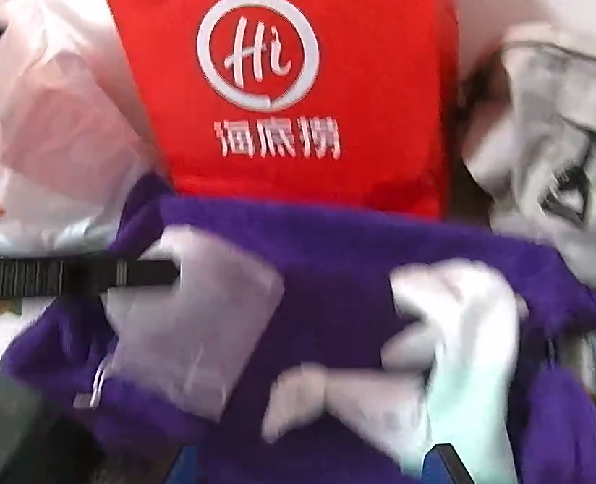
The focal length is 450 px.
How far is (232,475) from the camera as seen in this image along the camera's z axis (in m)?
0.182

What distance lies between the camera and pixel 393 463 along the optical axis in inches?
7.79

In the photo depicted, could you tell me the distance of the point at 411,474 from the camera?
188 mm

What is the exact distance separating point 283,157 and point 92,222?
186mm

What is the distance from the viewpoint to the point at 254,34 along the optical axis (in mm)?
265

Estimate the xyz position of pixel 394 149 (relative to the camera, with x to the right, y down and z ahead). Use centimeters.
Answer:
(6.2, -6.2, 28.6)

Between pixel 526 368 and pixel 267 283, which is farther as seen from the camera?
pixel 267 283

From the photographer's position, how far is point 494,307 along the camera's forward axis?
19.4 centimetres

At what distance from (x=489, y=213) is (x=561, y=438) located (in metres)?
0.208

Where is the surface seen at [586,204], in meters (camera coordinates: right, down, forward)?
(0.181, -0.033, 0.242)

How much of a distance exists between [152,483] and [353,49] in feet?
0.816

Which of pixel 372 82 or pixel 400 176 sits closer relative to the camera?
pixel 372 82

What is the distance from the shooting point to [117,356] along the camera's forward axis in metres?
0.248

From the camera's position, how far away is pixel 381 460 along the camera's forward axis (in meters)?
0.201

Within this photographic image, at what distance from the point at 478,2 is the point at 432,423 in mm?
315

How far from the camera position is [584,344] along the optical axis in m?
0.244

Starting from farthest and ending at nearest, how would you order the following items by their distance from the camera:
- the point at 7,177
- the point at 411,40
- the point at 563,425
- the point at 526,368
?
the point at 7,177
the point at 411,40
the point at 526,368
the point at 563,425
